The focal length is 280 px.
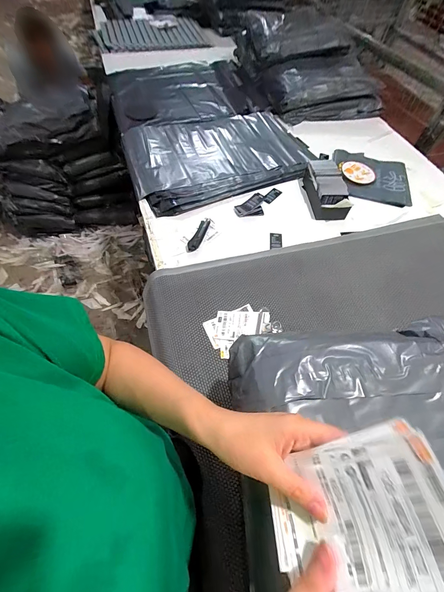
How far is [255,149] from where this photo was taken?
115.9cm

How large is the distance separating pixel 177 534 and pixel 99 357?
211 millimetres

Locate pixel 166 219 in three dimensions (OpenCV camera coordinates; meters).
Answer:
(-0.180, -0.250, 0.915)

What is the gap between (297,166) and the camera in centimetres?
106.8

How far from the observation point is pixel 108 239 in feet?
5.94

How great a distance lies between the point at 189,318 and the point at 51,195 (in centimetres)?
124.4

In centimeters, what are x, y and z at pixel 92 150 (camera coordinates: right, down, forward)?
(-66.2, -74.4, 143.7)

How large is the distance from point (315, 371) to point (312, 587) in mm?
198

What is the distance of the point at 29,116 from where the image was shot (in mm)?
1314

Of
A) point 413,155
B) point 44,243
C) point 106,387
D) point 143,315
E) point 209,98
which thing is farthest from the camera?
point 44,243

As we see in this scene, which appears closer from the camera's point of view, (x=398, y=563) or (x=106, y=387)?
(x=398, y=563)

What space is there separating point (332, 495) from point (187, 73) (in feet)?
5.55

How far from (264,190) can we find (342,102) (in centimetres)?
67.1

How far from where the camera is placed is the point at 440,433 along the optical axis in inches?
13.09

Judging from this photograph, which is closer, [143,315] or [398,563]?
[398,563]

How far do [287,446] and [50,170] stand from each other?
172.2 centimetres

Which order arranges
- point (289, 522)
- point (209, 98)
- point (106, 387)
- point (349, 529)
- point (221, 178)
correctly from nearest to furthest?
point (349, 529) < point (289, 522) < point (106, 387) < point (221, 178) < point (209, 98)

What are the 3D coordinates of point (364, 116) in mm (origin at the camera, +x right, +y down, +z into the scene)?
(671, -843, 1325)

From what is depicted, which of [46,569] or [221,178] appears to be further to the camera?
[221,178]

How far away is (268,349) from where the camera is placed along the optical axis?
377mm

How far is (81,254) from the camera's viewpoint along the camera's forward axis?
1.73 m

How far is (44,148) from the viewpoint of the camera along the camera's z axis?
1.41m

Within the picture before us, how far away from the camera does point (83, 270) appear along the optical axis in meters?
1.70
